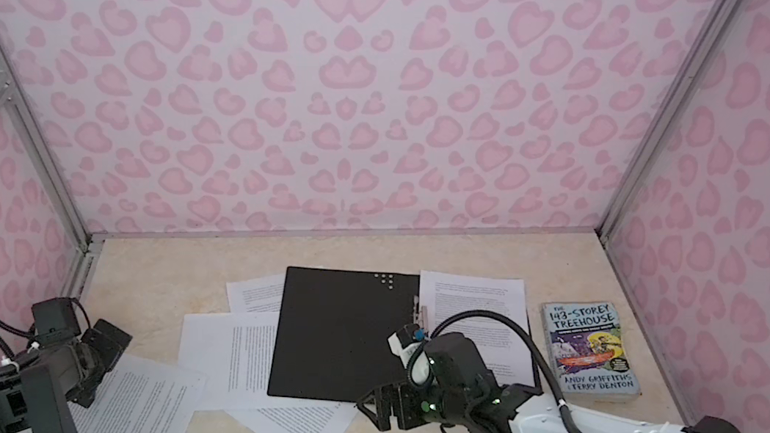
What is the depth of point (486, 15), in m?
0.912
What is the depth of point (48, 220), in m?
1.154
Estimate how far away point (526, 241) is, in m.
1.221
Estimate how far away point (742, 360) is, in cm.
90.2
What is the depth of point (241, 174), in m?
1.151
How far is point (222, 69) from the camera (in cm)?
97.8
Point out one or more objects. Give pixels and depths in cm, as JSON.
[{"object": "printed paper sheet back", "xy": [251, 296], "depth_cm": 112.9}]
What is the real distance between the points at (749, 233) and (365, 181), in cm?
66.8
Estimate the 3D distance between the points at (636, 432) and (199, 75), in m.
0.863
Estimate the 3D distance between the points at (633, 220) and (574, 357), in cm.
39.5
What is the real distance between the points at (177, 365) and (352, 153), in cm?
54.1
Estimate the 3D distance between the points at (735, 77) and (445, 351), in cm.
69.7
